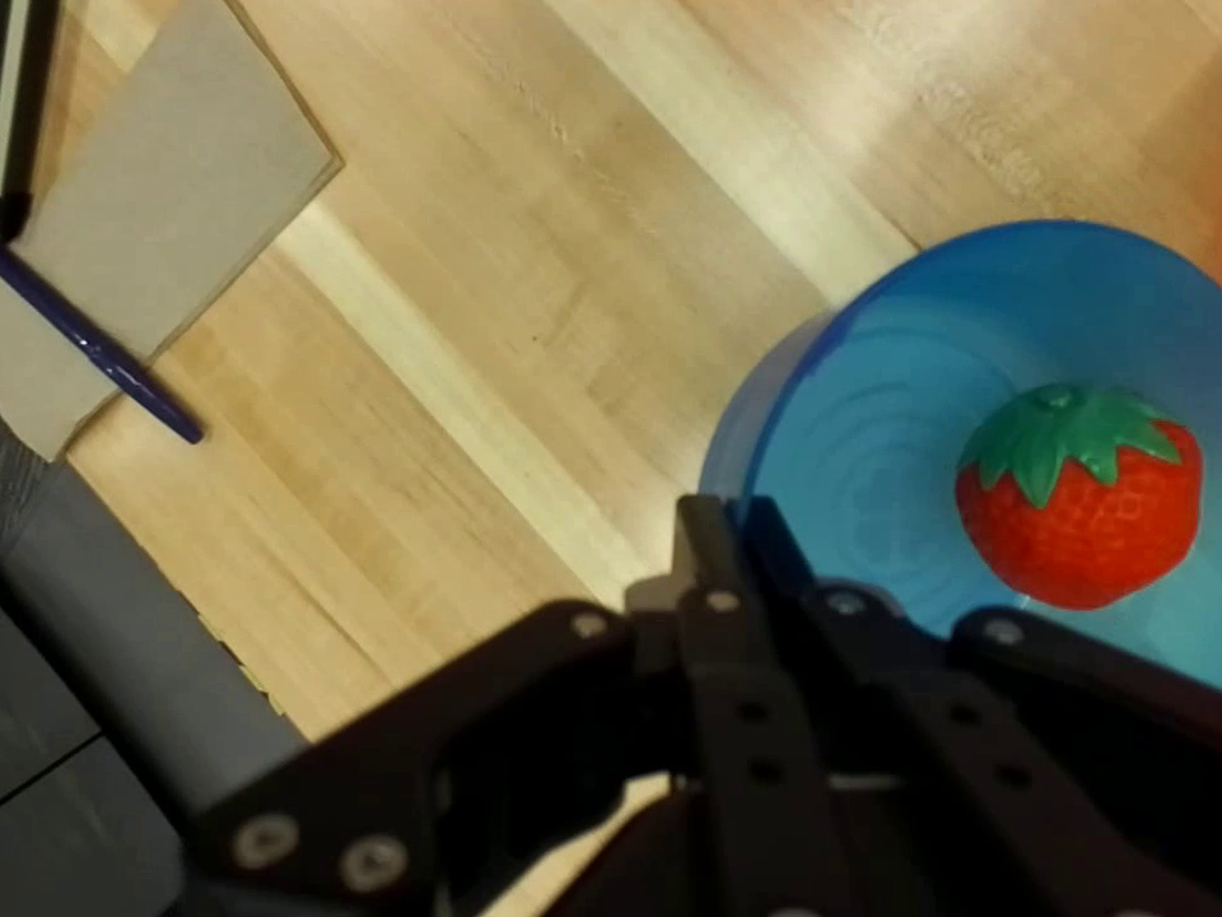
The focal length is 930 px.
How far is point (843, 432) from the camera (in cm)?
20.4
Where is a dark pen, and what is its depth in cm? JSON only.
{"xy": [87, 338], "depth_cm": 40.7}
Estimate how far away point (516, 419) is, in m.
0.340
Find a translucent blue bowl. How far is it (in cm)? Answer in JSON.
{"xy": [1073, 273], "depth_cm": 17.8}
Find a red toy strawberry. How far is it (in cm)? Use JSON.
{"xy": [1086, 535], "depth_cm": 18.2}
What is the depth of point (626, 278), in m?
0.303
